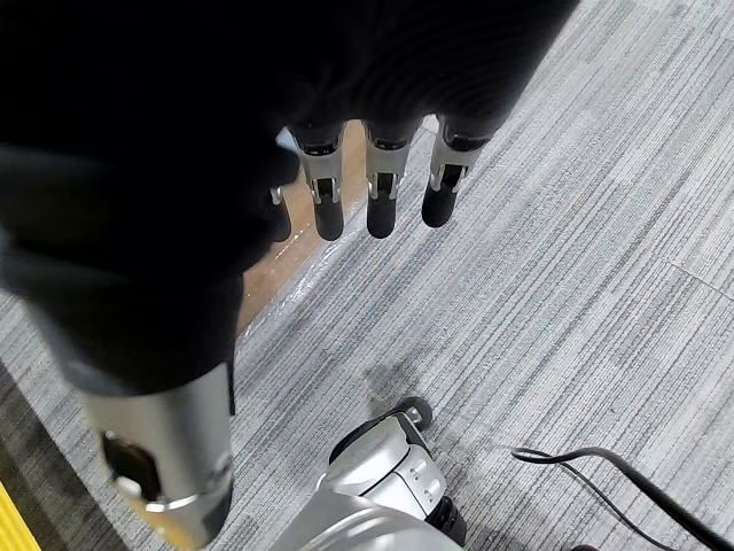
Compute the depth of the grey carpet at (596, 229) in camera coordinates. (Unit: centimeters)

57.2 cm

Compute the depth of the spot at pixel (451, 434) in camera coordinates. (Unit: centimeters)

52.0 cm

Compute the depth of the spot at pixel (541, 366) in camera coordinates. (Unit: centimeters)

53.3 cm

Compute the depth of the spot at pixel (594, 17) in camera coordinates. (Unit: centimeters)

68.9 cm

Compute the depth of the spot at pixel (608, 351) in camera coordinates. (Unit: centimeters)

52.8 cm

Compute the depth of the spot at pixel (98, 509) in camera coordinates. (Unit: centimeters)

54.9 cm

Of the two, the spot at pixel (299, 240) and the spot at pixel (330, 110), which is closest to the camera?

The spot at pixel (330, 110)

